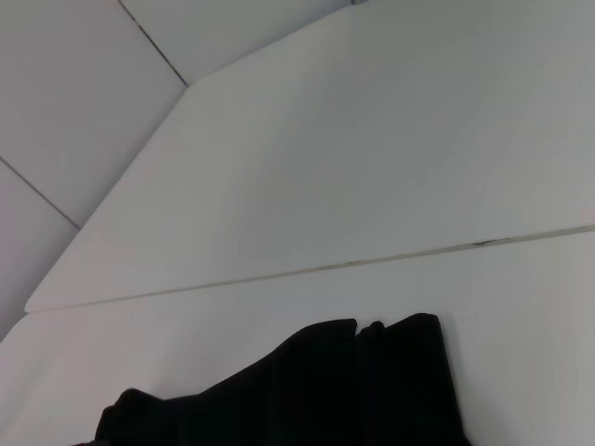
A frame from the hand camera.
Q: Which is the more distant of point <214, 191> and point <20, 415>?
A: point <214, 191>
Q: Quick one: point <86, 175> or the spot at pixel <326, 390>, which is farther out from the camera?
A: point <86, 175>
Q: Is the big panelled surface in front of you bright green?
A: No, it's white or pale grey.
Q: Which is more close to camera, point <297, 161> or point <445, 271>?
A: point <445, 271>
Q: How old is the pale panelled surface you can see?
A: I can't tell from a photo.
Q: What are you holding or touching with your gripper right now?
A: I can't tell, because only a dark shape shows at the bottom of my view and I don't see anything clearly held.
